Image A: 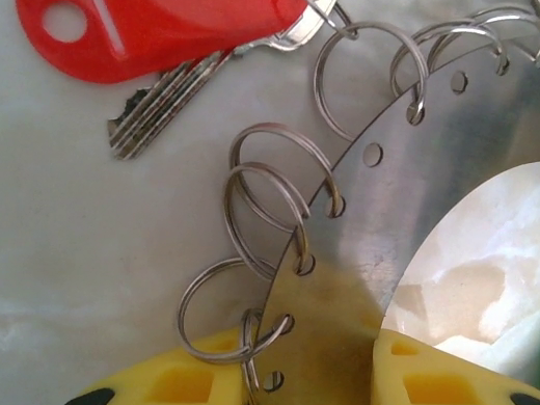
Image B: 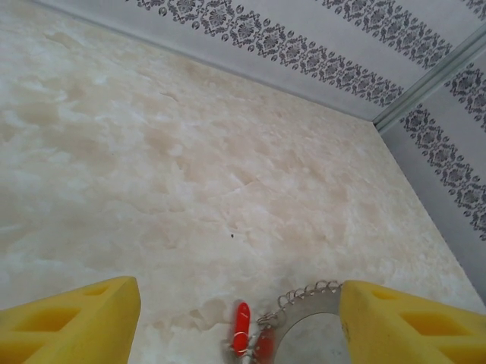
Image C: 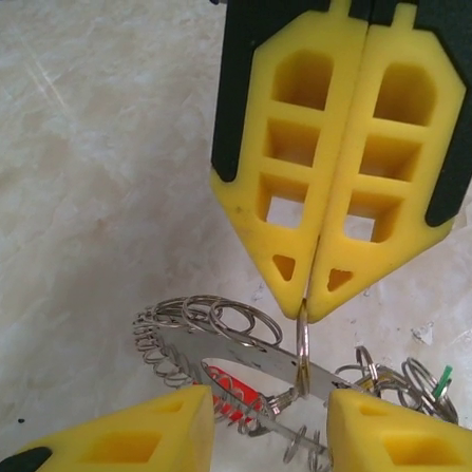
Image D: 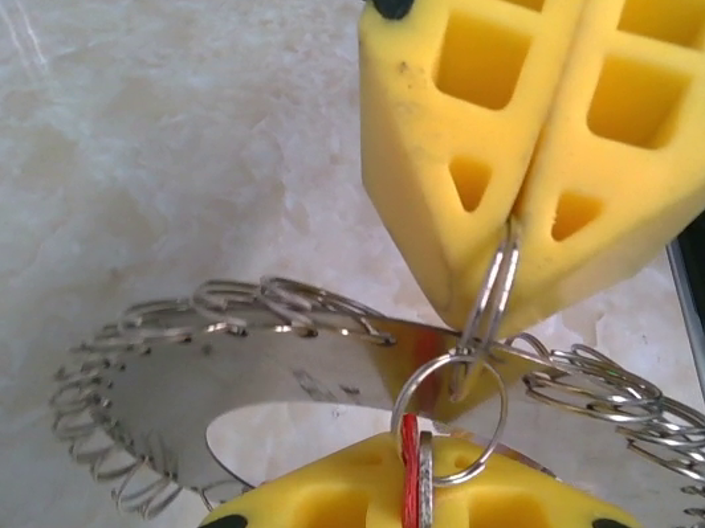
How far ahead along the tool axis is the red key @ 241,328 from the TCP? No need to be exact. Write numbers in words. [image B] thirteen centimetres
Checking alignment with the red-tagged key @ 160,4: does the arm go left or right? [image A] left
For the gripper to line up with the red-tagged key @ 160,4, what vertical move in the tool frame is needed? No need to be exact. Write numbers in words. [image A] seven centimetres up
